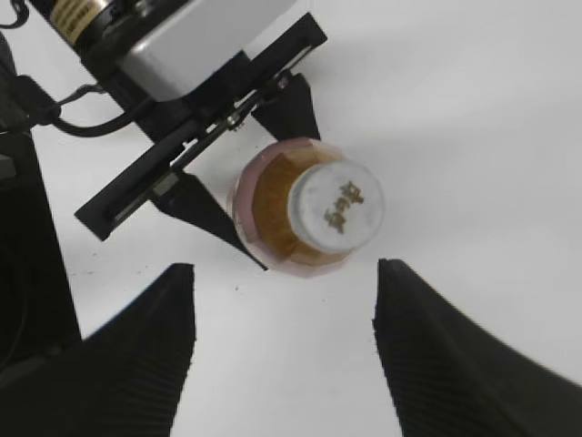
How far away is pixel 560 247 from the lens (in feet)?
1.27

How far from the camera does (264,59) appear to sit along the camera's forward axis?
22.7cm

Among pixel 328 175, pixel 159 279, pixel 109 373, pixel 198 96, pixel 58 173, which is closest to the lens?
pixel 109 373

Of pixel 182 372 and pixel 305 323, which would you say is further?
pixel 305 323

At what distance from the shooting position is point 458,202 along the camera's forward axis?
1.236 ft

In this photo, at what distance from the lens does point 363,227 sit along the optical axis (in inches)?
5.51

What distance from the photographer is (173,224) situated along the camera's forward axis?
1.127 feet

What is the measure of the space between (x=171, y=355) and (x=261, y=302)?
25.9 centimetres

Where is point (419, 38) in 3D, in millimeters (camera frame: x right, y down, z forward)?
(105, -135, 373)

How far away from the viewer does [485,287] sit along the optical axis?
37.8 cm

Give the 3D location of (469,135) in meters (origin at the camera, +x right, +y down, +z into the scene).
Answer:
(0.149, -0.056, 0.379)

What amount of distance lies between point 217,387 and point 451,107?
11.59 inches

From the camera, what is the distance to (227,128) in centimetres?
21.3

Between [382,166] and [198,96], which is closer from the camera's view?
[198,96]

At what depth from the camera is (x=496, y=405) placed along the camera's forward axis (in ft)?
0.20

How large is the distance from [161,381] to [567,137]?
1.346 ft

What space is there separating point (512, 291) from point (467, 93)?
0.564 feet
